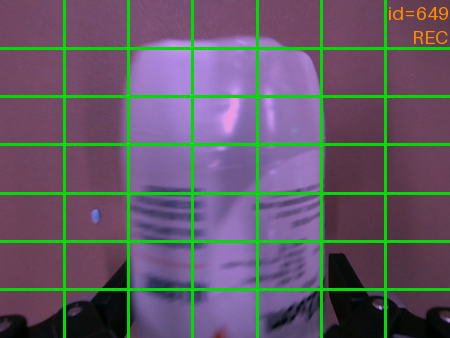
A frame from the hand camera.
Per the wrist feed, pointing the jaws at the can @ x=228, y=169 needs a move up.
